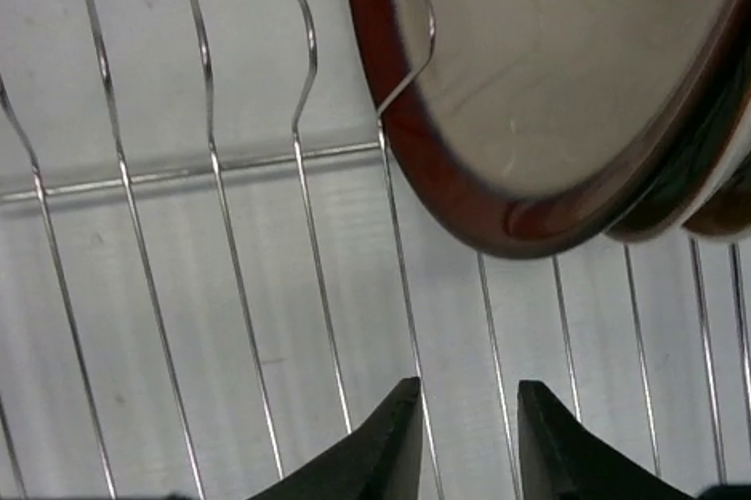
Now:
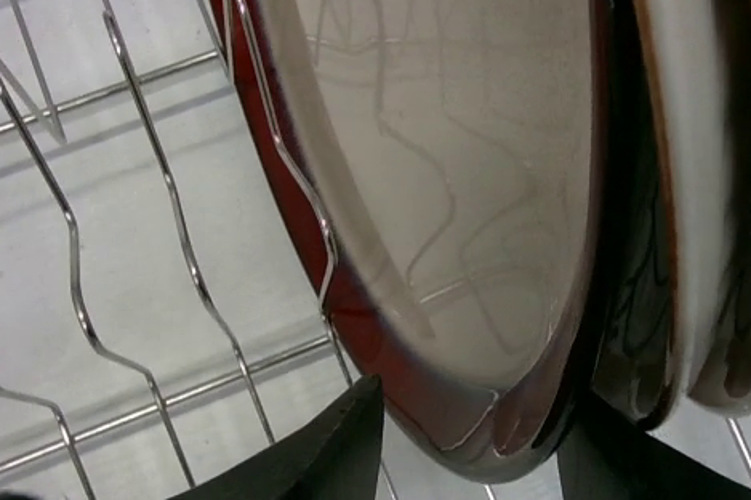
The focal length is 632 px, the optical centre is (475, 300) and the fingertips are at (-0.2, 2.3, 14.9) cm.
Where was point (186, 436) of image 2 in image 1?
[232, 209]
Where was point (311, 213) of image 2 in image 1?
[394, 25]
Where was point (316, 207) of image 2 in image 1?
[413, 15]
